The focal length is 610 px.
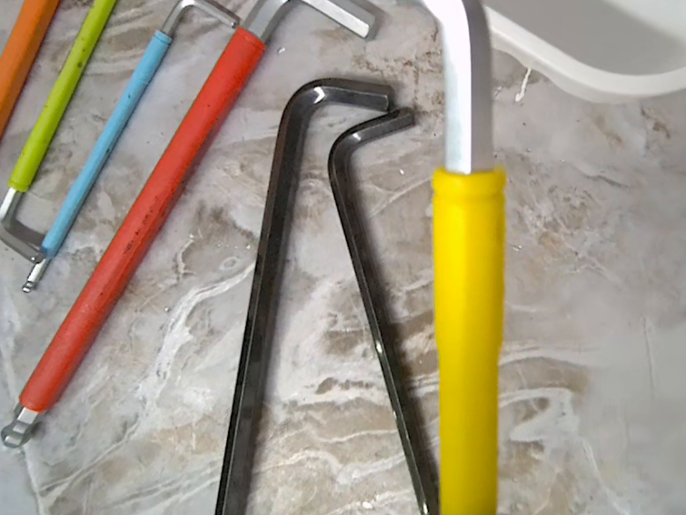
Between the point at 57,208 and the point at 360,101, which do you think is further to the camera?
the point at 57,208

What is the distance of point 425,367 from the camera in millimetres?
263

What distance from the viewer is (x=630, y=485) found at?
237mm

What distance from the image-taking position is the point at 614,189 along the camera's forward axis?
23.8cm

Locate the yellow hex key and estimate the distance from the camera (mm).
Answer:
(467, 280), 77 mm

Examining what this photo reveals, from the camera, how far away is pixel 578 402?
24.3 centimetres

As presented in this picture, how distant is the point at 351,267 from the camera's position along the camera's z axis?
0.273 m

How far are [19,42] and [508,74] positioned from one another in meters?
0.223

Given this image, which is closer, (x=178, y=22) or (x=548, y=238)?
(x=548, y=238)

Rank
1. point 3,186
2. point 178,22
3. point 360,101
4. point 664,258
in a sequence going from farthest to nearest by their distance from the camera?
1. point 3,186
2. point 178,22
3. point 360,101
4. point 664,258

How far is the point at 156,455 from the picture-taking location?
0.982 ft

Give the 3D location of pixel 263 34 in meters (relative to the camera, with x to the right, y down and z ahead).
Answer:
(-0.033, -0.093, 0.280)

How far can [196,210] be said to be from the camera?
294 millimetres

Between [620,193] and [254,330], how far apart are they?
0.539ft

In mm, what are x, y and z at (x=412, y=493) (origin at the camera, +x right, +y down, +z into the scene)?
(31, 92, 264)

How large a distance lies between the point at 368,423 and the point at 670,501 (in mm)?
127

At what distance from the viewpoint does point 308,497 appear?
0.278 m
